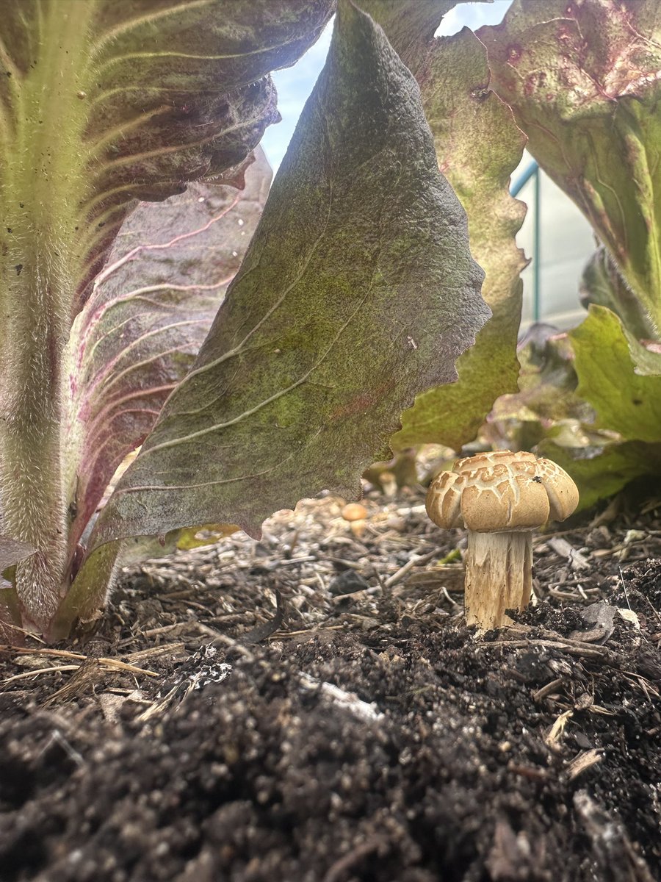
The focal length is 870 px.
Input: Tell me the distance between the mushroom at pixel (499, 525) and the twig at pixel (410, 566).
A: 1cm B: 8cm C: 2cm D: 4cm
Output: B
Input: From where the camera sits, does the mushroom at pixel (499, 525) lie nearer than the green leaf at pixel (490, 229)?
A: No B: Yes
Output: B
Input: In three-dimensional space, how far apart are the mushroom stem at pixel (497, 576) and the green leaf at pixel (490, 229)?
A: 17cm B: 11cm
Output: B
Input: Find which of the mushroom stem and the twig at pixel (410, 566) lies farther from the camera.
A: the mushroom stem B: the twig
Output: B
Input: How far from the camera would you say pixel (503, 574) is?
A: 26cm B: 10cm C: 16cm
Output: A
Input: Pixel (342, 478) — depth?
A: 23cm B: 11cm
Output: A
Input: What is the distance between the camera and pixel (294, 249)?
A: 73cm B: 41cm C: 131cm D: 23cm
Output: D
